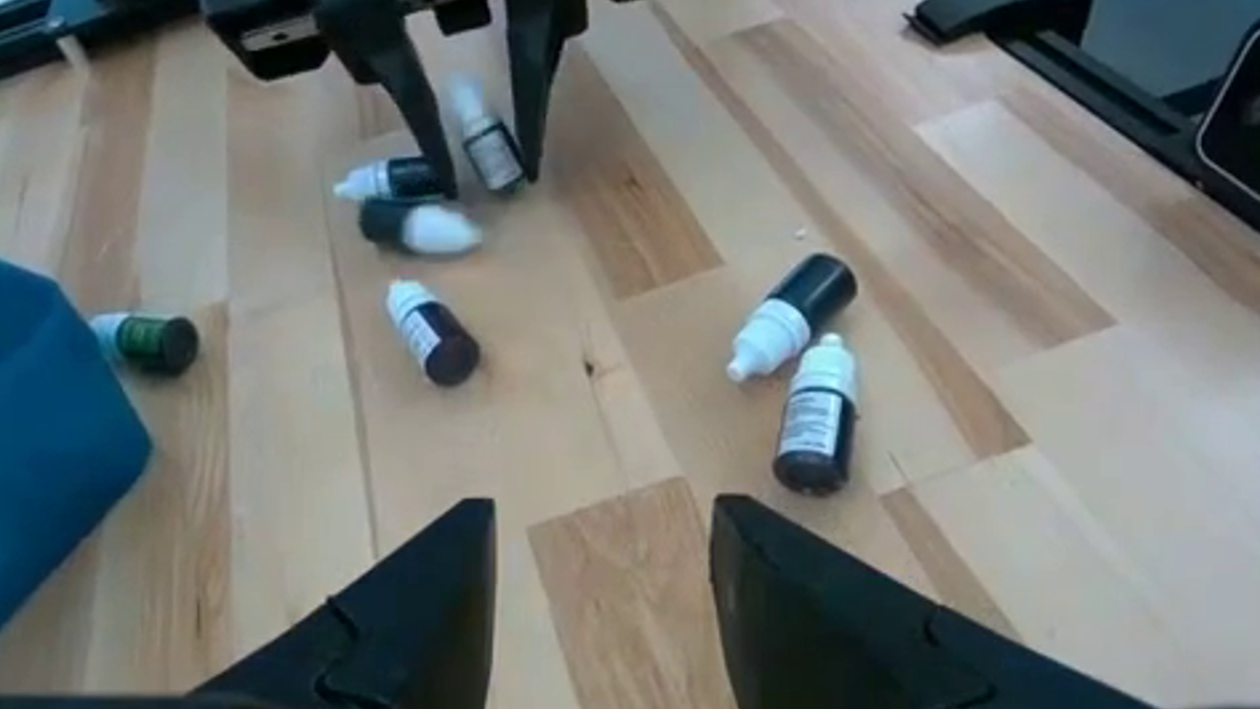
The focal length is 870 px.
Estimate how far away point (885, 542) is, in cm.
21.5
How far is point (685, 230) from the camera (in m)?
0.306
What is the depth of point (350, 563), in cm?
24.6
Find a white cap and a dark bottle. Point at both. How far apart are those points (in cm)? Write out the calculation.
White cap: pixel (771, 339), depth ≈ 24.6 cm
Dark bottle: pixel (446, 350), depth ≈ 27.1 cm
Difference across the image ≈ 9.5 cm
Depth difference = 27.1 - 24.6 = 2.5 cm
Total distance = √(difference across the image² + depth difference²) = √(9.5² + 2.5²) = 9.8 cm
